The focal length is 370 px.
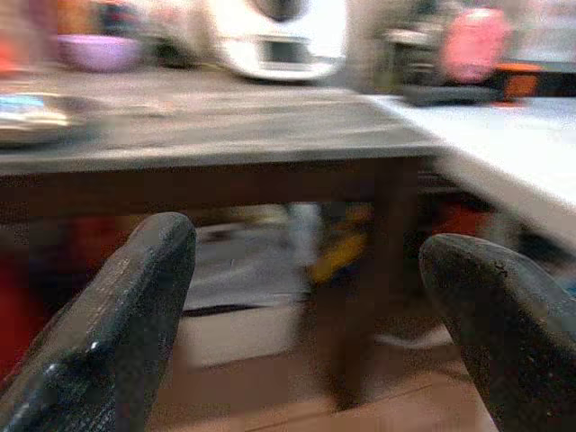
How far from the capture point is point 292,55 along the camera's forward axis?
0.792 metres

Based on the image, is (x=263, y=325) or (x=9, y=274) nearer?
(x=9, y=274)

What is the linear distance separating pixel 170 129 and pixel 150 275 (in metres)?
0.486

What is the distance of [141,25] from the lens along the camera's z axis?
0.909 metres

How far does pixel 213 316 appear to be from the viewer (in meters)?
0.881

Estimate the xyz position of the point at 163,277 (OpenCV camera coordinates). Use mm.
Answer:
(-26, 13, 75)

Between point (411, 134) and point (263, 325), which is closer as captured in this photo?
point (411, 134)

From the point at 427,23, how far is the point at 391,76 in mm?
152

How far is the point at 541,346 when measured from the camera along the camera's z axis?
0.062 m

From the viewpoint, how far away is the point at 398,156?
499 millimetres

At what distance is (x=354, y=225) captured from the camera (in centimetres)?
91.2

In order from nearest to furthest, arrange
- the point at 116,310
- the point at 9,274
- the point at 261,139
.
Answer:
the point at 116,310 → the point at 261,139 → the point at 9,274

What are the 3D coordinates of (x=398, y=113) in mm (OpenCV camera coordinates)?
(199, -189, 680)

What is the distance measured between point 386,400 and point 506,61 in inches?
33.63

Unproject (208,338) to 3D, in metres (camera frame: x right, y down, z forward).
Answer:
(-0.211, 0.315, 0.930)

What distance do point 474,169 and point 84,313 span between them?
19.61 inches

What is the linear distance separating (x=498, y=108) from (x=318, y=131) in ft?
1.547

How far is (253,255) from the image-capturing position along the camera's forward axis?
982mm

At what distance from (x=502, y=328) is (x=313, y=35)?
2.779 feet

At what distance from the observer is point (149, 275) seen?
0.227ft

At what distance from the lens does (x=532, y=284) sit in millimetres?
68

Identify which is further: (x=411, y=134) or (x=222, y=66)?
(x=222, y=66)

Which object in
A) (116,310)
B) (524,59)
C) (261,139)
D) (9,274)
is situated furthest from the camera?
(524,59)
